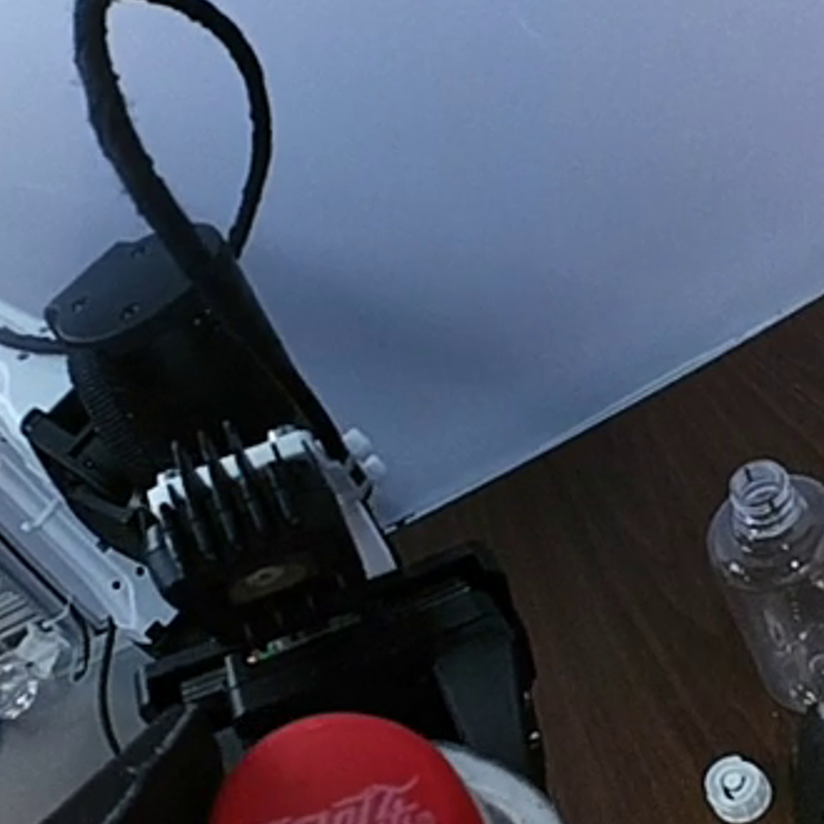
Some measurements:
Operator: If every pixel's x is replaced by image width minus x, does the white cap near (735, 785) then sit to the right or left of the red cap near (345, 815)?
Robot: Left.
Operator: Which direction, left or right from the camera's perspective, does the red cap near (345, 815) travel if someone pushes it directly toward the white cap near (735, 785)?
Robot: Right.
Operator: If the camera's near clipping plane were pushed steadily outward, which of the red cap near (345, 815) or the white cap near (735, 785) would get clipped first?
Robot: The red cap.
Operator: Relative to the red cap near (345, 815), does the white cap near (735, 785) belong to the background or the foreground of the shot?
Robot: The background.
